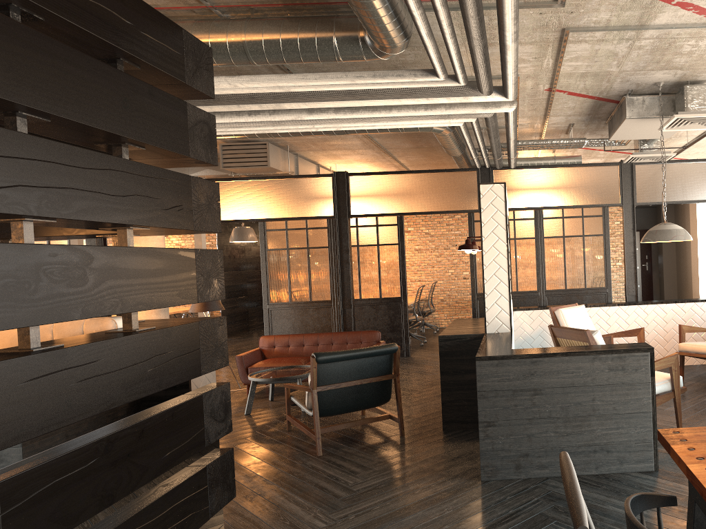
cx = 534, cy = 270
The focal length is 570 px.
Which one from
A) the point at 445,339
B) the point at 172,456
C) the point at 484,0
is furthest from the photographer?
the point at 445,339

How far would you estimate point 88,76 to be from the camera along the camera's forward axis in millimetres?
2316

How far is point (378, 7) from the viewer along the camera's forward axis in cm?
290

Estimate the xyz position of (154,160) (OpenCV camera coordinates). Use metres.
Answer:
(-2.03, -0.59, 3.06)

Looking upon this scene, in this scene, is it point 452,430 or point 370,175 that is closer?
point 452,430

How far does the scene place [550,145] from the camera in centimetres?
734

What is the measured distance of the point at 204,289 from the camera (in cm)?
311

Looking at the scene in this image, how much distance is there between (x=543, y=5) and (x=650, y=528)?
3220 mm

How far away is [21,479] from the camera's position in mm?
1926

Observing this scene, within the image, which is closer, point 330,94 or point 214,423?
point 214,423

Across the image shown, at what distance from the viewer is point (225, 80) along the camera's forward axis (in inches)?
153

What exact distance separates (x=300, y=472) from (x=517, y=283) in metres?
5.24

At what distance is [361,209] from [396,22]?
500 centimetres

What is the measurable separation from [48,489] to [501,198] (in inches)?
138

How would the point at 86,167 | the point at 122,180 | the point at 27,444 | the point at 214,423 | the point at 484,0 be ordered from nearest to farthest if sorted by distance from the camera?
the point at 27,444 < the point at 86,167 < the point at 122,180 < the point at 214,423 < the point at 484,0

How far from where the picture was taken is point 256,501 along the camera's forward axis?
3.61 m

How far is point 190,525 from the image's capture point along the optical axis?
2.89 m

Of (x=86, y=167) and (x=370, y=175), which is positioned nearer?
(x=86, y=167)

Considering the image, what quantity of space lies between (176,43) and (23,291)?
5.18 feet

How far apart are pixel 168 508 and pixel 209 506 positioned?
0.38m

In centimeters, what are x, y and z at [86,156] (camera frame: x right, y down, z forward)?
(-179, -45, 229)

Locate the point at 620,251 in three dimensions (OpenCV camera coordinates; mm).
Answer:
(1900, -429, 12791)

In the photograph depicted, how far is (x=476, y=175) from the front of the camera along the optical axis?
7908 millimetres
